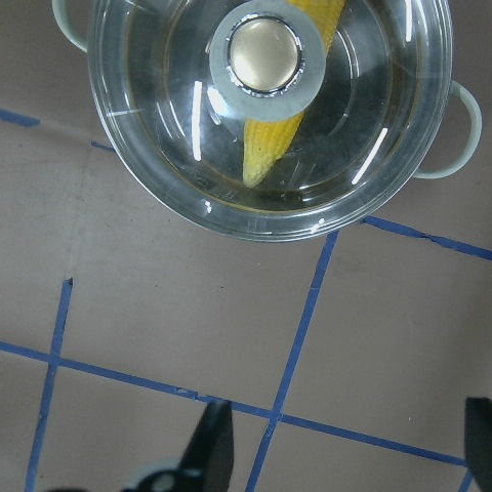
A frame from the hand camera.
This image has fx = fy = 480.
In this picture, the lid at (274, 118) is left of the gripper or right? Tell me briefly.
Left for the lid at (274, 118).
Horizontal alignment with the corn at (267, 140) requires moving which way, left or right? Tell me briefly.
Left for the corn at (267, 140).
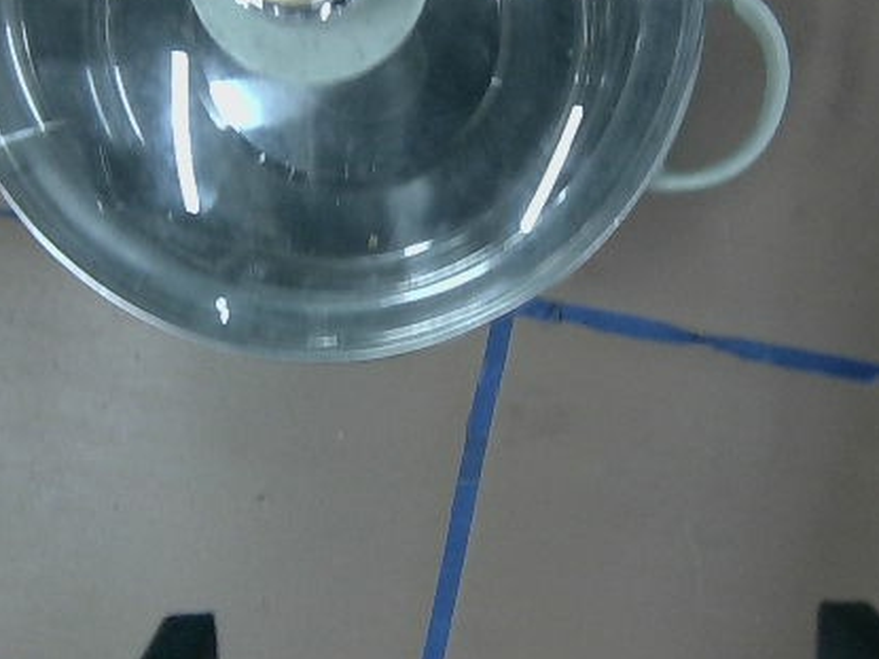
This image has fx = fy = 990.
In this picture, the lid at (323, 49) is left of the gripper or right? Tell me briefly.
Left for the lid at (323, 49).
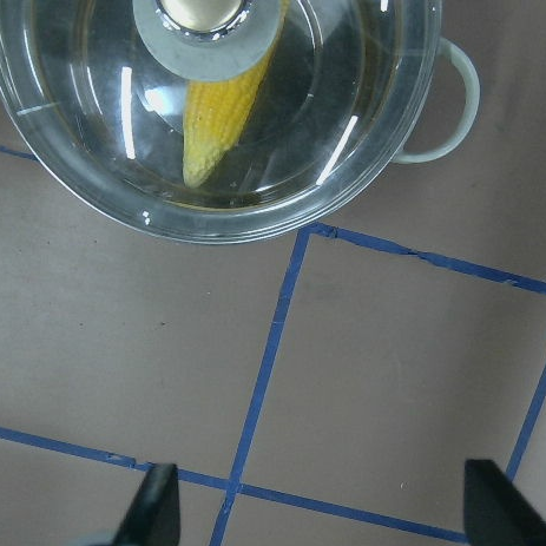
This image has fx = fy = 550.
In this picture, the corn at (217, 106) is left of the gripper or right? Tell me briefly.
Left for the corn at (217, 106).
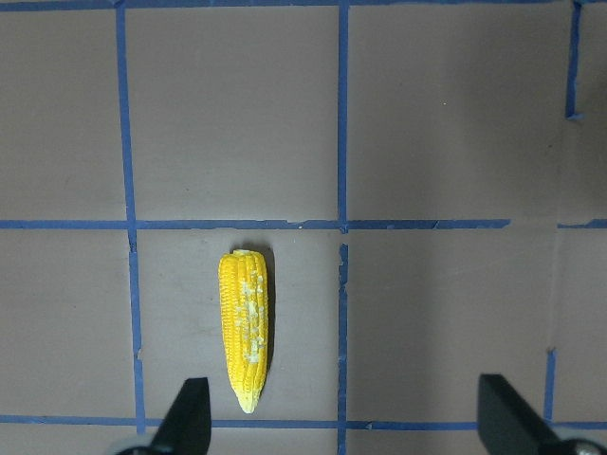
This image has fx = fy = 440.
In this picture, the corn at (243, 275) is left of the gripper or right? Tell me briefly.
Left for the corn at (243, 275).
